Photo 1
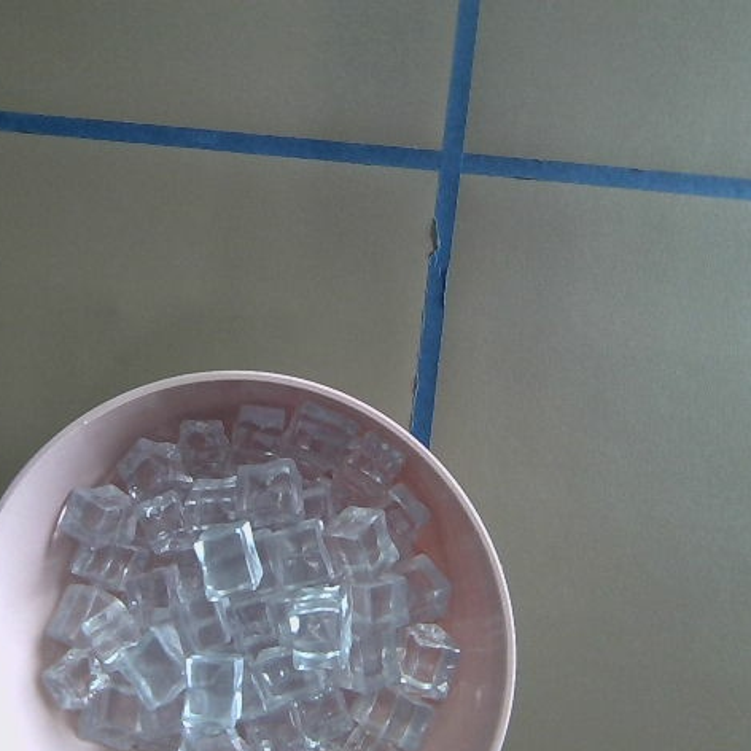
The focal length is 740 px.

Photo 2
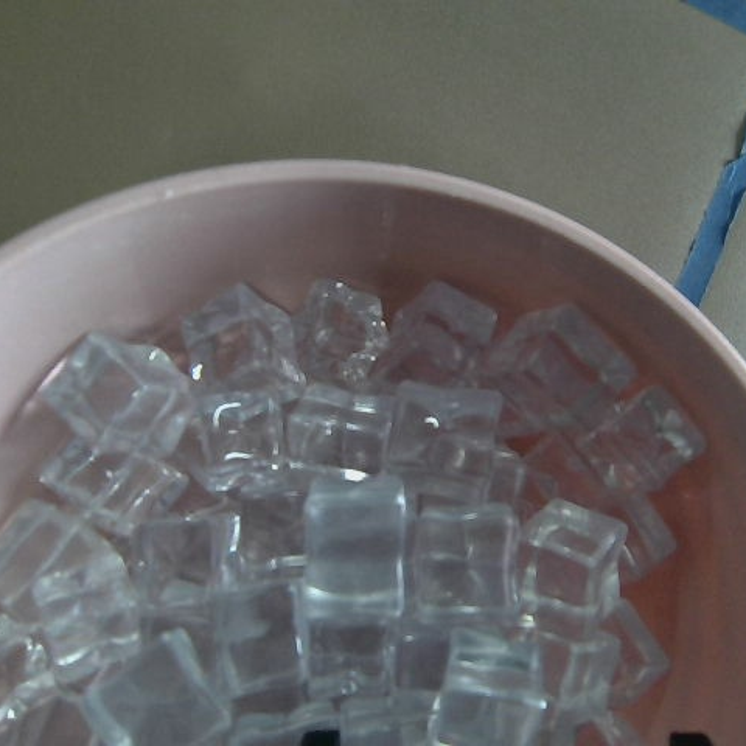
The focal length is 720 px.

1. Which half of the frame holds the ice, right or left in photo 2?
left
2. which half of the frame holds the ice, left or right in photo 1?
left
